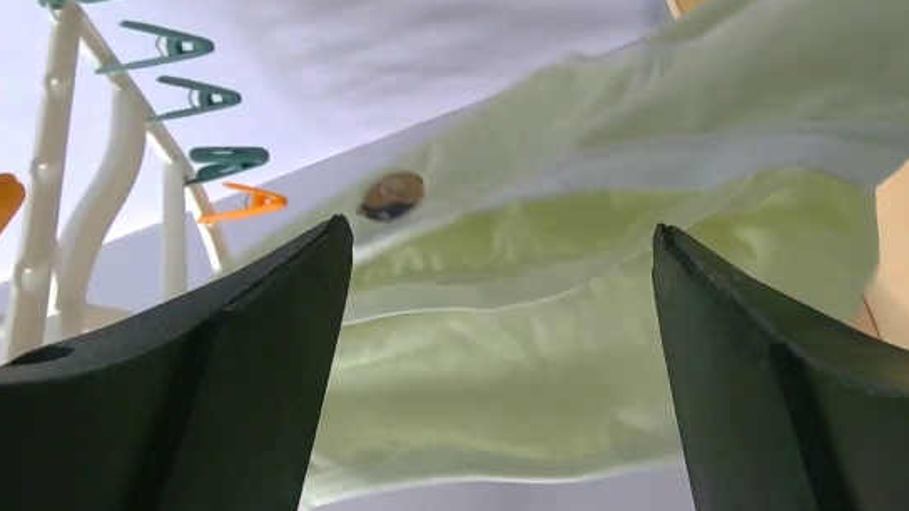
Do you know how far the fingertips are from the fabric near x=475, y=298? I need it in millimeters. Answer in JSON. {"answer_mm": 31}
